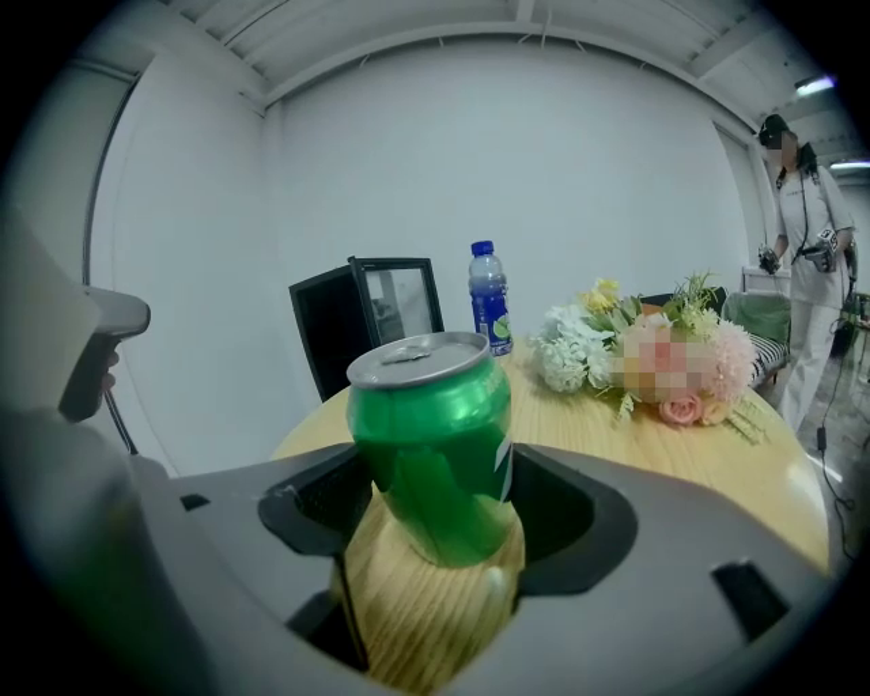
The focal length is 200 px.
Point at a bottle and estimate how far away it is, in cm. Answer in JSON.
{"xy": [487, 282], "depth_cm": 34.2}
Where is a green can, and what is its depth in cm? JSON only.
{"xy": [430, 400], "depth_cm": 5.9}
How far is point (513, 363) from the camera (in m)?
0.33
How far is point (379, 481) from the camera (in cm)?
7.3
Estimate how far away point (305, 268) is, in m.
1.11
